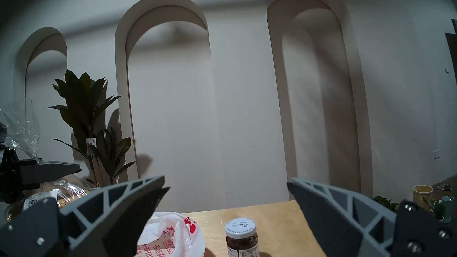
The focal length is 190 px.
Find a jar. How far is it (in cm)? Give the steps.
Pixel: (241, 229)
Edges: (227, 249), (258, 245)
Apparent size = √((258 - 227)² + (249 - 245)²) = 31 px
Physical size ≈ 5.4 cm
Depth = focal length × physical size / apparent size = 190 × 5.4 / 31 = 33.1 cm
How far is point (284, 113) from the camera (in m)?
1.714
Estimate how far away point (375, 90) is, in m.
1.526
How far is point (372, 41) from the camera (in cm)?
153.6
